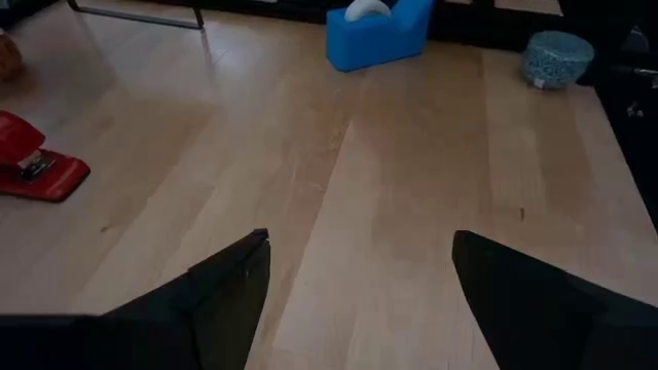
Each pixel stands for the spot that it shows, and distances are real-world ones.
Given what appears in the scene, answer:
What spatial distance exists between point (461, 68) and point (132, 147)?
358mm

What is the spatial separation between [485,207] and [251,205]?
18.3cm

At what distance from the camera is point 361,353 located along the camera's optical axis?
0.628ft

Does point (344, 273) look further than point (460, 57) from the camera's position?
No

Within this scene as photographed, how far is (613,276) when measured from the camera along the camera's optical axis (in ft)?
0.733

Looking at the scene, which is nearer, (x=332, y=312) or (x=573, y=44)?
(x=332, y=312)

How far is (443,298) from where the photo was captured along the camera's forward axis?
213 mm

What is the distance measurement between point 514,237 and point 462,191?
52mm

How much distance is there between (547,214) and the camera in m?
0.256

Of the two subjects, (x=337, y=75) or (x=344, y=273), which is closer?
(x=344, y=273)

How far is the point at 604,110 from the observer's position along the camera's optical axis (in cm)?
34.2

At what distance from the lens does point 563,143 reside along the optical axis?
12.13 inches

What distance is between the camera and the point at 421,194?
267 mm

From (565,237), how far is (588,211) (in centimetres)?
3.8

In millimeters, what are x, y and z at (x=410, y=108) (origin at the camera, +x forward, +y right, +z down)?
(338, 81, -81)

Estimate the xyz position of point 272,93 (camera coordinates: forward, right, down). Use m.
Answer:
(0.351, -0.062, -0.100)

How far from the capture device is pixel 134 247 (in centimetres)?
23.2
